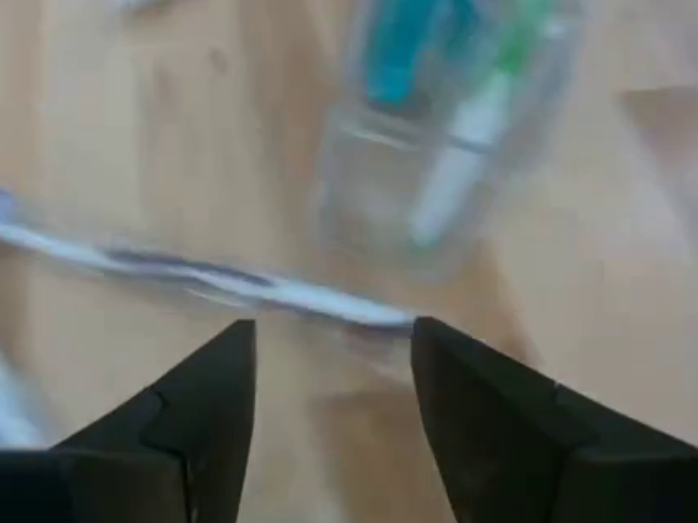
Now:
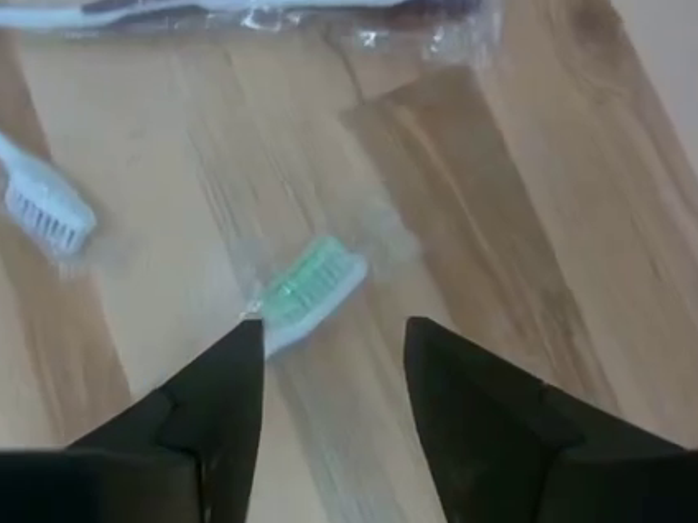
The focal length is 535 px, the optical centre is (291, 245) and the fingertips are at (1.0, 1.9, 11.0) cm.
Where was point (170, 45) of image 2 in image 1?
[167, 304]
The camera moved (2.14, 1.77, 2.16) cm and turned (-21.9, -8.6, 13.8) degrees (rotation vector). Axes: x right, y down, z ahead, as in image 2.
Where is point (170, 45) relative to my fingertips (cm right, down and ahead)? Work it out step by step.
Match in image 1: (167, 304)
Lens distortion: small
Corrected for the turn = (167, 304) rotated by (21.9, 8.6, -13.8) degrees = (240, 117)
Shift in y = 117 - 45 = 72 px
Pixels from centre = 117 - 245 = -128 px
Depth = (focal length × move down - pixels from centre × move ahead) / shift = (535 × 1.77 - (-128) × 2.16) / 72 = (946.95 - (-276.48)) / 72 = 1223.43 / 72 = 17.0 cm
Right of the camera = (x - centre x) × depth / focal length = (170 - 291) × 17.0 / 535 = -3.8 cm
Down from the camera = (y - centre y) × depth / focal length = (45 - 245) × 17.0 / 535 = -6.4 cm
Offset = (right, down, depth) - fingertips = (-3.8, -6.4, 17.0) - (1.0, 1.9, 11.0) = (-4.8, -8.3, 6.0) cm
Between the fingers? no
